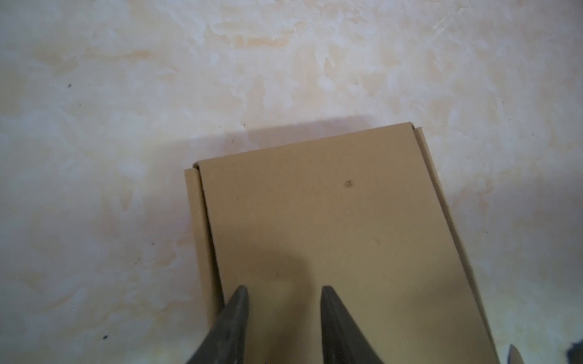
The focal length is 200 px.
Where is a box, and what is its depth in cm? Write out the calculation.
Pixel: (312, 214)
Opposite edges: (202, 288), (460, 241)
Apparent size = √((460 - 202)² + (288 - 241)²) = 262 px
Actual size ≈ 15.6 cm
Depth = focal length × actual size / apparent size = 200 × 15.6 / 262 = 11.9 cm
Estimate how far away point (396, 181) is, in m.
0.130
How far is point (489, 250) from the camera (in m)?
0.207
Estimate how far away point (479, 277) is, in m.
0.198
